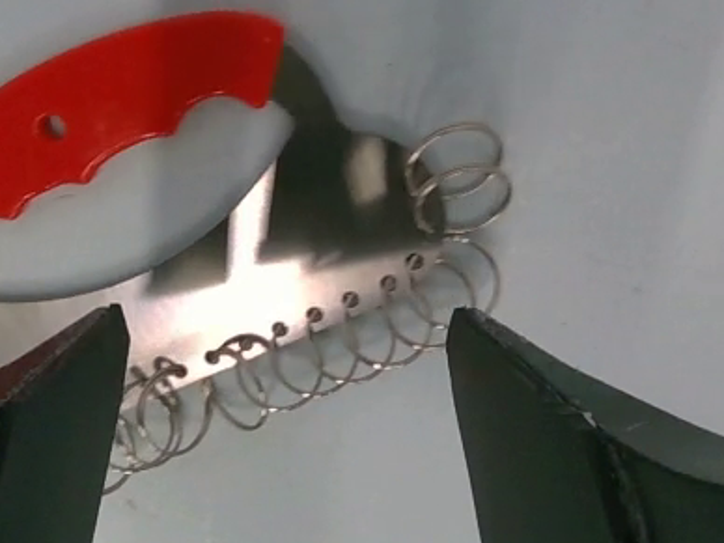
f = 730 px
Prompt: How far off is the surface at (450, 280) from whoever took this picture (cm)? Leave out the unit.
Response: 18.5

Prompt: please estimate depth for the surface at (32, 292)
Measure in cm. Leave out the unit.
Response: 18.6

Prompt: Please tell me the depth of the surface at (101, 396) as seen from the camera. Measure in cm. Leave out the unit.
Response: 12.8

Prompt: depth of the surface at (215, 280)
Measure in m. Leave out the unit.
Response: 0.185

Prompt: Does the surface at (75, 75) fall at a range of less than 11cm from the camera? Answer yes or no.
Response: No.

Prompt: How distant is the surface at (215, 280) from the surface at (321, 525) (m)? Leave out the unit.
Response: 0.081

